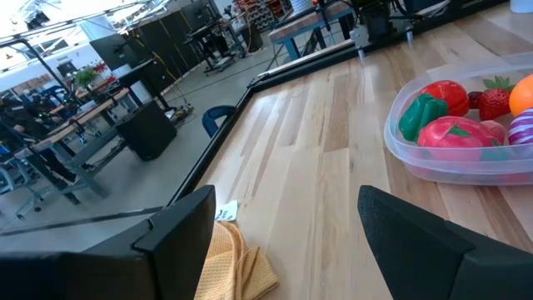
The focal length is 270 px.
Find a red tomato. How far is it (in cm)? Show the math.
Location: (445, 90)
Edge pixels: (433, 83), (468, 110)
Size in pixels = sqrt((468 - 433)^2 + (110 - 83)^2) = 44 px
Actual size: about 4.7 cm
Distance from the camera = focal length * actual size / size in pixels = 270 * 4.7 / 44 = 28.8 cm
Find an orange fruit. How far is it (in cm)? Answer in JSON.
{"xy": [520, 100], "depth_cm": 24.3}
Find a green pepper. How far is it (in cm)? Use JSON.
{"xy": [428, 108], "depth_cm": 27.9}
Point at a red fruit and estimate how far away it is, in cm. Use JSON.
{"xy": [495, 108], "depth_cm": 27.8}
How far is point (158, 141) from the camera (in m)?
3.362
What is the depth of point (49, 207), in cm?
349.0
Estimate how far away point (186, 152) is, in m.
3.042
